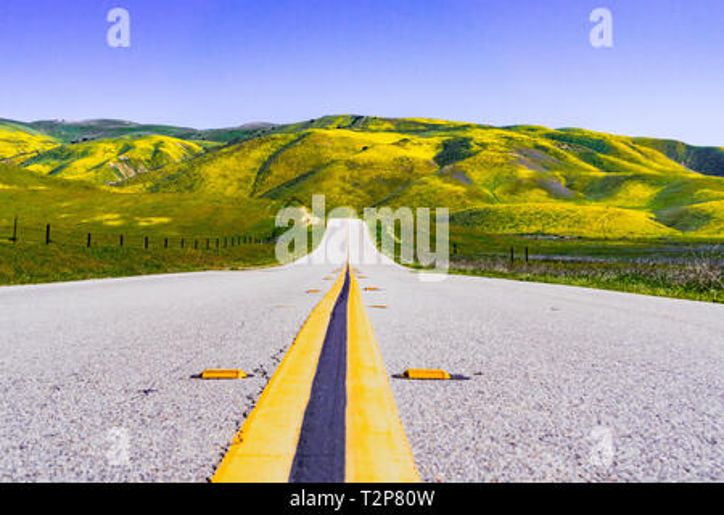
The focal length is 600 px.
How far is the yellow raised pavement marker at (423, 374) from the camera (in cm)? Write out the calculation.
Opposite edges: (403, 373), (450, 374)
Actual size parallel to the image plane ≈ 36.5 cm
Size in the image = √((450 − 403)² + (374 − 373)²) = 47 px
Distance from the camera = focal length × actual size ÷ size in the image = 600 × 36.5 ÷ 47 = 466.0 cm
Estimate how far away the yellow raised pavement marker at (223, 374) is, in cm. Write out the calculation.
Opposite edges: (199, 374), (247, 374)
Actual size parallel to the image plane ≈ 36.4 cm
Size in the image = 247 − 199 = 48 px
Distance from the camera = focal length × actual size ÷ size in the image = 600 × 36.4 ÷ 48 = 455.0 cm
